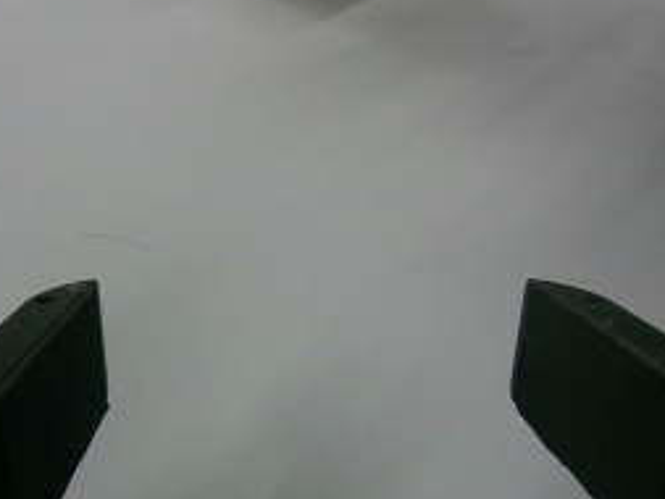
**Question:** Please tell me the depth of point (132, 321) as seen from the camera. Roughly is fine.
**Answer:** 19 centimeters

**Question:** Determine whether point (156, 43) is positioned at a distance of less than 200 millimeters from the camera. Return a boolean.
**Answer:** False

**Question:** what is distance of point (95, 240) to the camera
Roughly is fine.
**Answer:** 21 centimeters

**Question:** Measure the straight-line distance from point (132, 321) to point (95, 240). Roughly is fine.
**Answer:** 4 centimeters

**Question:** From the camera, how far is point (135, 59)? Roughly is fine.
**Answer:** 30 centimeters

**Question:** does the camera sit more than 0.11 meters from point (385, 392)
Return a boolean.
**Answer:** True

